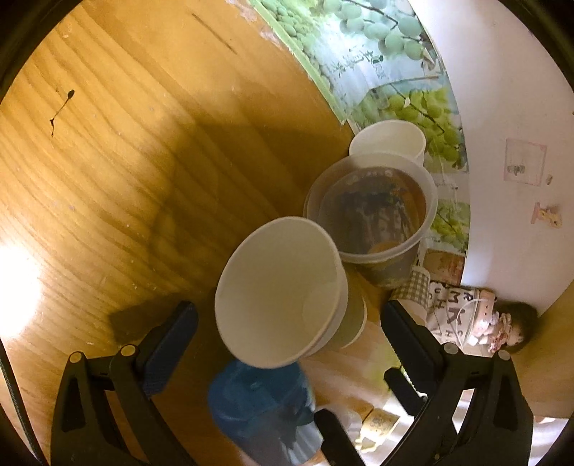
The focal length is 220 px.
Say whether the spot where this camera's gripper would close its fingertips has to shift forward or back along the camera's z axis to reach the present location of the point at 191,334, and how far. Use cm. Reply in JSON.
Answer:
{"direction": "back", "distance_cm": 3.4}

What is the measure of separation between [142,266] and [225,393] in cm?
8.3

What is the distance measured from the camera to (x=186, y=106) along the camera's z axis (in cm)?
9.3

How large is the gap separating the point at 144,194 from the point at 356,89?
224mm

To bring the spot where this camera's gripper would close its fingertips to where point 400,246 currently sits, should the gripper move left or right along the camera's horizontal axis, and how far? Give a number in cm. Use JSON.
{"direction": "right", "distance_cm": 6.2}

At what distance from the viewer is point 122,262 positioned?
0.272 ft

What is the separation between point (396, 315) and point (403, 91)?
25.4 centimetres

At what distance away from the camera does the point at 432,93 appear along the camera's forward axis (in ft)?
0.564

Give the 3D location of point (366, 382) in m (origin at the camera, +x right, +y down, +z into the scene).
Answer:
(0.139, 0.254, 0.312)

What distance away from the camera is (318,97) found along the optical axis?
156 millimetres

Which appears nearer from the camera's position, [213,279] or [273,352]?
[273,352]

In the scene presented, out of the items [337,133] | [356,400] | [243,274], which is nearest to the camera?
[243,274]

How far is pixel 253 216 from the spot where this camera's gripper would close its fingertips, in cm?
5.2

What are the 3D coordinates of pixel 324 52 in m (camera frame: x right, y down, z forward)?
(0.036, -0.180, 0.153)

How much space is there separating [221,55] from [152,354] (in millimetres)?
162

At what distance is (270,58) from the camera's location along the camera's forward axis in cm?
12.0

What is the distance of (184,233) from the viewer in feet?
0.341

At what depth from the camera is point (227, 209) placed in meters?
0.119

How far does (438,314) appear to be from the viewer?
44.4cm

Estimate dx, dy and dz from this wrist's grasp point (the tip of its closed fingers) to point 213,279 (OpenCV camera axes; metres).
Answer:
(-0.041, -0.012, -0.012)

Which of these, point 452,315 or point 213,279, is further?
point 452,315

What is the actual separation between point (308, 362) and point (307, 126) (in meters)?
0.207

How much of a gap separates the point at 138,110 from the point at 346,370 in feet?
1.084

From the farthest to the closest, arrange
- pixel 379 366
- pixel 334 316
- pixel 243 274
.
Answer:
pixel 379 366 > pixel 243 274 > pixel 334 316

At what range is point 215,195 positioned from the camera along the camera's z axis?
113 mm

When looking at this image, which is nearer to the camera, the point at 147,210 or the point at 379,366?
the point at 147,210

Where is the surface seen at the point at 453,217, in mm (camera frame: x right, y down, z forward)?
(292, -39, 307)
